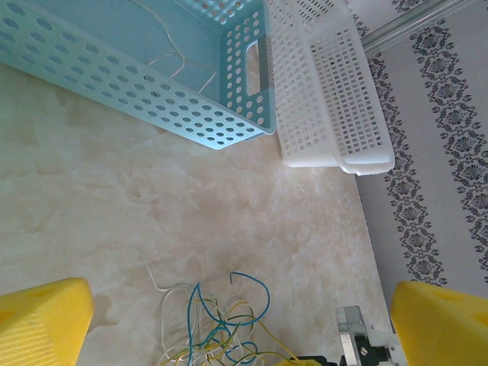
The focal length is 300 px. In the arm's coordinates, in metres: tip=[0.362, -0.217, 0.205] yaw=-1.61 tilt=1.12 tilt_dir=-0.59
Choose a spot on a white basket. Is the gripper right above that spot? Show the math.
White basket: pixel (331, 133)
Going straight down, the gripper lands at: (47, 305)
Error right in the picture ≈ 0.241 m
Error up in the picture ≈ 0.211 m
Picture right, in the arm's axes = (cos(yaw), sin(yaw)) = (cos(-1.61), sin(-1.61)) = (-0.039, -0.999)
Picture up, in the arm's axes = (-sin(yaw), cos(yaw)) = (0.999, -0.039)
Move = error right × picture right + error up × picture up = 0.241 × (-0.039, -0.999) + 0.211 × (0.999, -0.039) = (0.201, -0.249) m
Goal = tip + move = (0.362, -0.217) + (0.201, -0.249) = (0.563, -0.466) m
Length of the move = √(0.201² + (-0.249)²) = 0.320 m
Lined up (within 0.02 m)? 0.320 ≥ 0.02, so no
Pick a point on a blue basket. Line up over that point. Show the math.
Blue basket: pixel (92, 47)
Going straight down, the gripper lands at: (47, 305)
Error right in the picture ≈ -0.034 m (measured in the arm's xy plane; from this camera angle, the point appears right of the landing spot)
Error up in the picture ≈ 0.164 m
Picture right, in the arm's axes = (cos(yaw), sin(yaw)) = (cos(-1.61), sin(-1.61)) = (-0.039, -0.999)
Picture up, in the arm's axes = (-sin(yaw), cos(yaw)) = (0.999, -0.039)
Move = error right × picture right + error up × picture up = -0.034 × (-0.039, -0.999) + 0.164 × (0.999, -0.039) = (0.165, 0.028) m
Goal = tip + move = (0.362, -0.217) + (0.165, 0.028) = (0.527, -0.189) m
Length of the move = √(0.165² + 0.028²) = 0.167 m
Lined up to begin with (within 0.02 m)? 0.167 ≥ 0.02, so no
